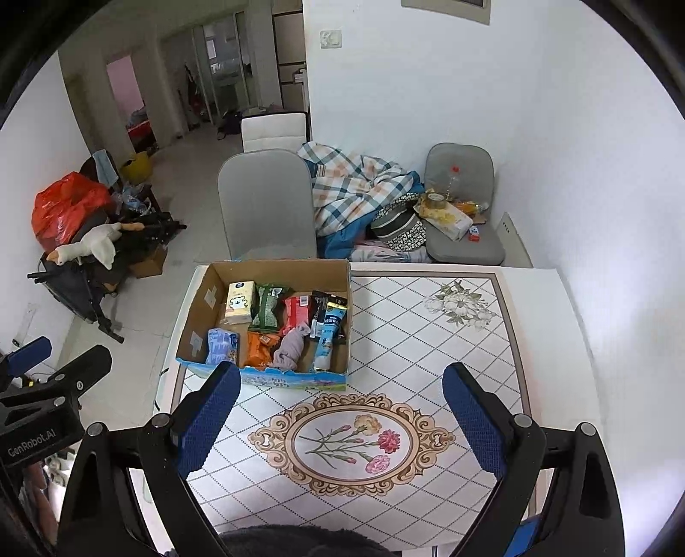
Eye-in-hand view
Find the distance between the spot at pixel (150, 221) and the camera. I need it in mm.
~1582 millimetres
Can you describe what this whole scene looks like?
An indoor room is seen from above a white table with a patterned cover, with dark robotic grippers reaching in from the lower edge. A box of assorted packets and other small items sits on the table, and grey chairs stand behind it, with fabrics and odds and ends piled up there. On the left, a red plastic bag and other belongings are heaped by the wall, and a hallway leads to other rooms.
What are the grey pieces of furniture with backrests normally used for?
Sitting on
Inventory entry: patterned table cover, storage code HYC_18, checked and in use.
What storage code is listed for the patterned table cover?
The storage code listed is HYC_18.
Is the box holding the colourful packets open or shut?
Open at the top
